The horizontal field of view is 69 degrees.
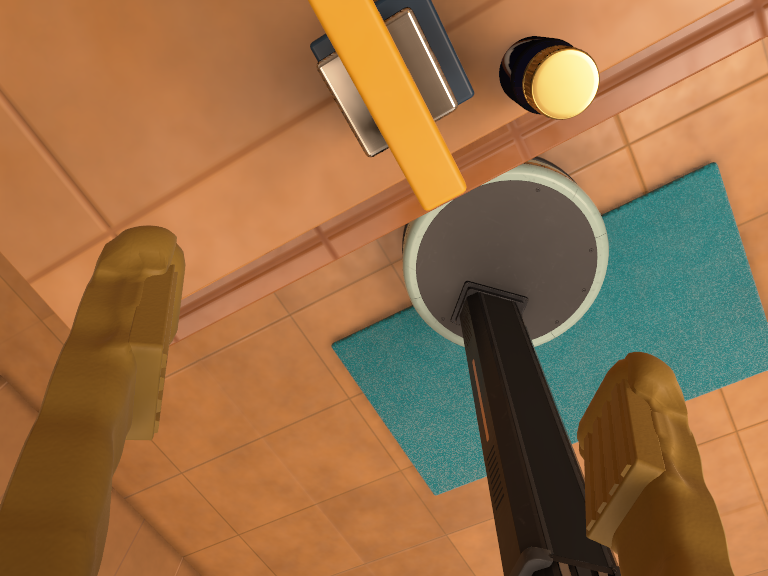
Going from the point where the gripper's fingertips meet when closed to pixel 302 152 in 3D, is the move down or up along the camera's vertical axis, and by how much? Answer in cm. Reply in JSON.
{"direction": "up", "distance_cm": 9.2}

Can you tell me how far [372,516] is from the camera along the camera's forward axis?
5.732ft

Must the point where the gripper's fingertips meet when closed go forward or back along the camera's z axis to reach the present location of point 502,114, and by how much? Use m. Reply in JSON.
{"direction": "forward", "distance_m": 0.175}

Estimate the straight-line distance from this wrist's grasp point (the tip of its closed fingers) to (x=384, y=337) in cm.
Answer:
130.8

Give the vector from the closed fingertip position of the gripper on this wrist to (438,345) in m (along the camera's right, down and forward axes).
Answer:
(0.138, 0.136, 1.307)

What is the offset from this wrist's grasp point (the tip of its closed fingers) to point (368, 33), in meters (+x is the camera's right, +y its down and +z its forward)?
(-0.007, -0.086, 0.025)

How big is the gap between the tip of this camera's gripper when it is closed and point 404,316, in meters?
1.276

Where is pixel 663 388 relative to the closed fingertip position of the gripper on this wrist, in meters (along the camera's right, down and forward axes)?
(0.059, 0.009, -0.012)

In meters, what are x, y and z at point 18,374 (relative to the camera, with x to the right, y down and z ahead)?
(-1.027, 0.243, 1.564)

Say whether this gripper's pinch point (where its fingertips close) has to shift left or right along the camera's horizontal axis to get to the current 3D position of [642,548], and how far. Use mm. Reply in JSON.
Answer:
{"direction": "right", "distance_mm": 42}

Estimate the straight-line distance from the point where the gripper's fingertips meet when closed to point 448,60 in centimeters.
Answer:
14.5

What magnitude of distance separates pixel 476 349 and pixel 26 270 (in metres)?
0.744

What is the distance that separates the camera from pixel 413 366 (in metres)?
1.473

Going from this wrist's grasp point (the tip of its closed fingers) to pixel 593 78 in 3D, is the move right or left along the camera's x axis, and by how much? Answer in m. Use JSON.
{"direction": "right", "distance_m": 0.084}

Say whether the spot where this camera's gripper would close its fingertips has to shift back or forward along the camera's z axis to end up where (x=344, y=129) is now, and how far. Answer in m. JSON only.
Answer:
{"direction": "forward", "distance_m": 0.182}

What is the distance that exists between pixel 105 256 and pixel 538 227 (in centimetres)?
106.8

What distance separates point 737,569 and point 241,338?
1.721 meters

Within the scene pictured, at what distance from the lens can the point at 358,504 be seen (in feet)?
5.667

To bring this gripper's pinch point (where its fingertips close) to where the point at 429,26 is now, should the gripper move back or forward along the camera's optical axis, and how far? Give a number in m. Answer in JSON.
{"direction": "forward", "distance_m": 0.090}

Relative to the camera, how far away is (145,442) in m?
1.654
